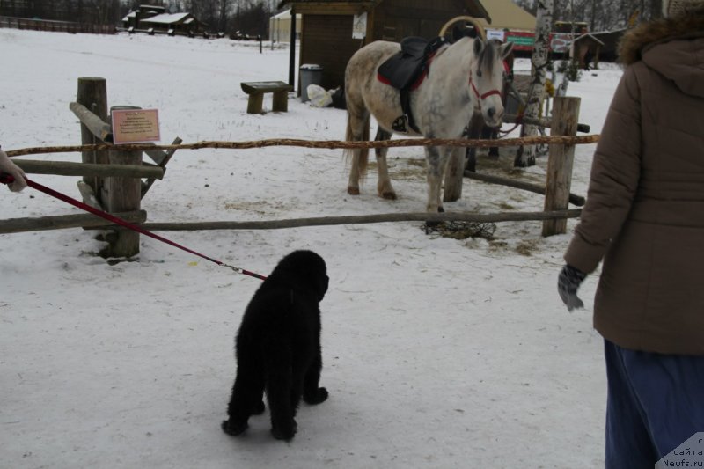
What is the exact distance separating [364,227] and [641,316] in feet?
16.8

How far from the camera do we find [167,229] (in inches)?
231

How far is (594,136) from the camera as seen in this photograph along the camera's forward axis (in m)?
6.38

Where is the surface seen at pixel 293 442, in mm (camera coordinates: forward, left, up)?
(3234, 297, -1056)

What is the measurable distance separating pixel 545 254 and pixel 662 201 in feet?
15.3

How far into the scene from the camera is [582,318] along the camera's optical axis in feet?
16.4

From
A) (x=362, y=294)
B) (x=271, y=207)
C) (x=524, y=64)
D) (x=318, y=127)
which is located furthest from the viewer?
(x=524, y=64)

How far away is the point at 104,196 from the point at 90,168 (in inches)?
40.9

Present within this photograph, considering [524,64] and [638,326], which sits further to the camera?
[524,64]

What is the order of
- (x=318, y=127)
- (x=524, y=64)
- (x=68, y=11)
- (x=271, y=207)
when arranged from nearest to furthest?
1. (x=271, y=207)
2. (x=318, y=127)
3. (x=524, y=64)
4. (x=68, y=11)

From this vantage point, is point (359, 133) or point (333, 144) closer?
point (333, 144)

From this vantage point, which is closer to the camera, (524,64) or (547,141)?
(547,141)

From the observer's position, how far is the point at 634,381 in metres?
2.13

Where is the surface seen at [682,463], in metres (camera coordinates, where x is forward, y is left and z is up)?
(2.09, -1.08, -0.75)

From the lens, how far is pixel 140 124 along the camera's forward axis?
219 inches

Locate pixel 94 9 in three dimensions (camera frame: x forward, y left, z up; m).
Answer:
(74.12, 29.98, 26.24)

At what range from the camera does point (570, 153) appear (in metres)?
6.74

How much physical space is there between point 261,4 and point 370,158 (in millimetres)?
71507

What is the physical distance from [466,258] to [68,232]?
3.87m

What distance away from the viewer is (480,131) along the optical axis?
1049 cm

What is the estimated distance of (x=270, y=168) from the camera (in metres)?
9.38

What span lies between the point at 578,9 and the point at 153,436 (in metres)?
42.2

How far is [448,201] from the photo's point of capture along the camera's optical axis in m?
8.32
